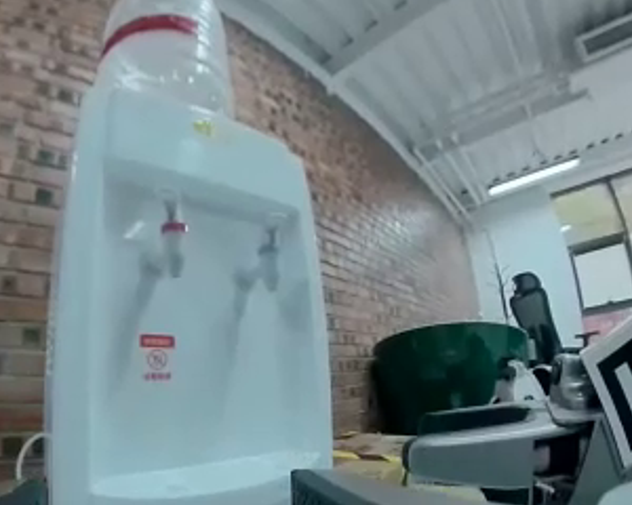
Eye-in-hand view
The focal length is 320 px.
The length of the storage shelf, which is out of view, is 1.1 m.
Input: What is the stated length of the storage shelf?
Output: The stated length of the storage shelf is 1.1 m.
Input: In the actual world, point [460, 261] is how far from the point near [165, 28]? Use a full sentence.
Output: The estimated distance from the point near [165, 28] to point [460, 261] is 4452 millimetres.
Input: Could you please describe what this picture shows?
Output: The picture shows a white water dispenser with two taps in front of a brick wall, with a large green container, a black chair and some grey equipment to the right.
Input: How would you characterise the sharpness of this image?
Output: The image is somewhat soft, and fine details are blurred.
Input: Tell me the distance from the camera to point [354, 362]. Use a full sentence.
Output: Point [354, 362] lies at roughly 1507 millimetres from the camera.
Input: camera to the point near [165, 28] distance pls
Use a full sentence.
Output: The camera is separated from the point near [165, 28] by 447 millimetres.
